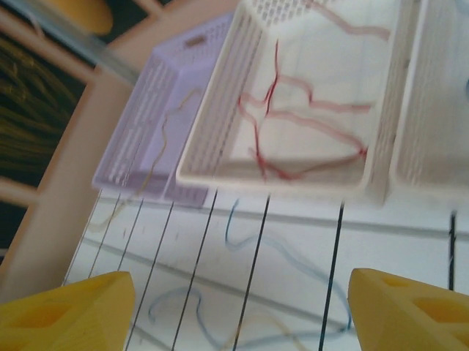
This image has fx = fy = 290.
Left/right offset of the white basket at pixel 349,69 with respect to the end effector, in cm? right by 14.9 centimeters
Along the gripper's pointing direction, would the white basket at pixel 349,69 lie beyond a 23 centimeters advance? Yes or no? yes
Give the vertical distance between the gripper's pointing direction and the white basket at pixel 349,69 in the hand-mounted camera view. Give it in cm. up by 3.2 centimeters
